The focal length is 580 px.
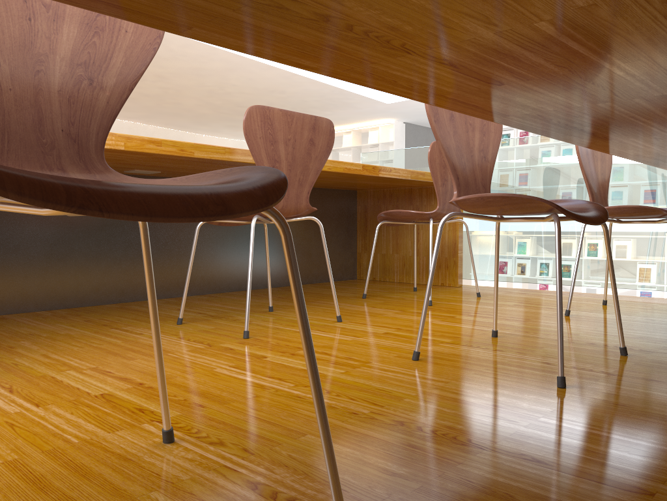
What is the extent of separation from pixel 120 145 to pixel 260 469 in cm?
124

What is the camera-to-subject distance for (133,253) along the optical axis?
8.31ft

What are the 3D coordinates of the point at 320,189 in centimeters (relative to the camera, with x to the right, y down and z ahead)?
(-8, -36, 338)

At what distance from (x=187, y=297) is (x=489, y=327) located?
4.69 feet

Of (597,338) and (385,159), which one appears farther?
(385,159)

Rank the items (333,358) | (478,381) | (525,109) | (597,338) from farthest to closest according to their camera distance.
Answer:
1. (597,338)
2. (333,358)
3. (478,381)
4. (525,109)

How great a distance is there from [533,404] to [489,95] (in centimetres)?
57

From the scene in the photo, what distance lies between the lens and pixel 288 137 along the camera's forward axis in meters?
1.81

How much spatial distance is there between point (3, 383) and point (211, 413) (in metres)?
0.52

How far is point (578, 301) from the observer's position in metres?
2.57

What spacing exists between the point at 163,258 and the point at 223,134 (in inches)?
408

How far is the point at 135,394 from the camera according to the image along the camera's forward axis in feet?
3.73

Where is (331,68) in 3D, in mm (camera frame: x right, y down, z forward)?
(-3, -263, 834)

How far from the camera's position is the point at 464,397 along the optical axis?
43.9 inches

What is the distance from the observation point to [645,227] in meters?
2.69

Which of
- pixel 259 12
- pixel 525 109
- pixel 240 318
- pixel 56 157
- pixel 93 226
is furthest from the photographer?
pixel 93 226

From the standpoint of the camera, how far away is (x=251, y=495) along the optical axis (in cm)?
71

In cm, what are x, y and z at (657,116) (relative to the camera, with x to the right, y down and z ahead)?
(67, -28, 120)

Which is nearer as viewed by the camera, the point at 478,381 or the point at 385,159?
the point at 478,381

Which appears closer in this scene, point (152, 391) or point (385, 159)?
point (152, 391)

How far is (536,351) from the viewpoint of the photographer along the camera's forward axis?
153 centimetres

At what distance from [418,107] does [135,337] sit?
8.65 metres

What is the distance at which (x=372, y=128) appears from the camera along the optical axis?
11329 mm
